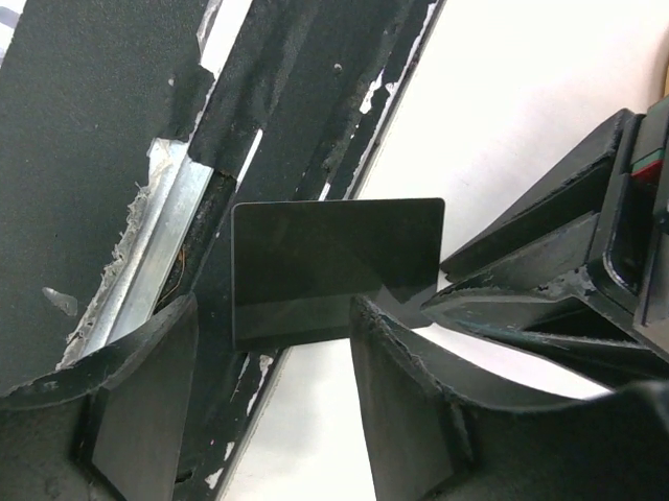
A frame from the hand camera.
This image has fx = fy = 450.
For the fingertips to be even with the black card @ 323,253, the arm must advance 22 millimetres.
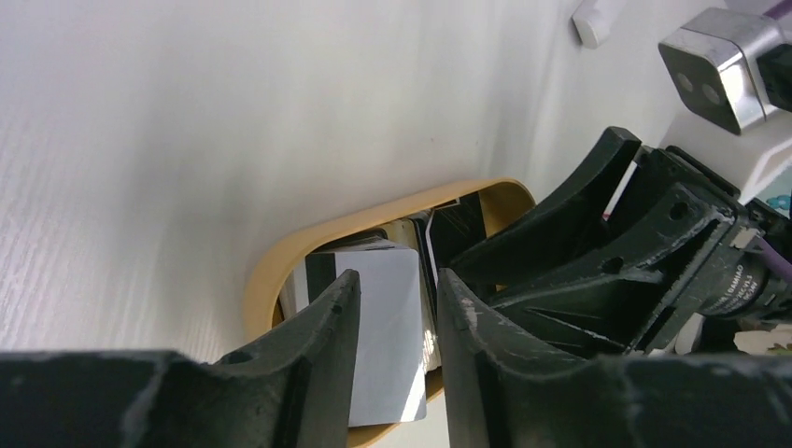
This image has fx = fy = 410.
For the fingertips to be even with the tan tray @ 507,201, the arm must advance 109 millimetres.
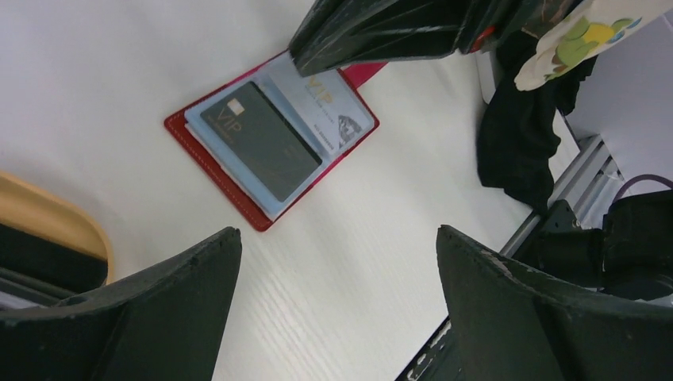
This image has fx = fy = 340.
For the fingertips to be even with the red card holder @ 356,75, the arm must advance 205 millimetres.
